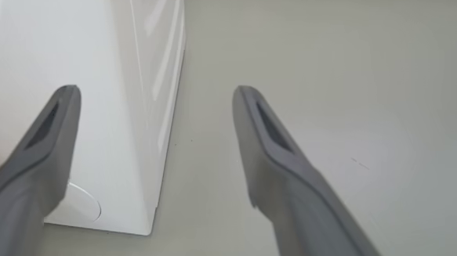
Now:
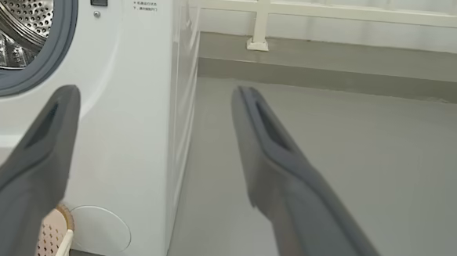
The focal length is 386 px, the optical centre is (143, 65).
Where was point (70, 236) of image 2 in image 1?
hidden
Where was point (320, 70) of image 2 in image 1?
out of view
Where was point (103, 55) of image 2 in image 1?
out of view
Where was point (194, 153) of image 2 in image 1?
[186, 75]
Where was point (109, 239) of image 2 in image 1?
[72, 211]
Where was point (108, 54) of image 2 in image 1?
out of view
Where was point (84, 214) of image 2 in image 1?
hidden
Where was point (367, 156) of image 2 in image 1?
[404, 55]
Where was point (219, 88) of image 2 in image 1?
out of view
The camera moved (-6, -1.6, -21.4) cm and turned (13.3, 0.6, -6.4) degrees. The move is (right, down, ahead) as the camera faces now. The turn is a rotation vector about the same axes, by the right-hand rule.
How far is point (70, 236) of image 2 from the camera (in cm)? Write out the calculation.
Same point in image 1: hidden, so can't triangulate
Depth ≈ 53.8 cm
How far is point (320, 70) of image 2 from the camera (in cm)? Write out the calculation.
Same point in image 1: out of view, so can't triangulate
Depth ≈ 124.3 cm
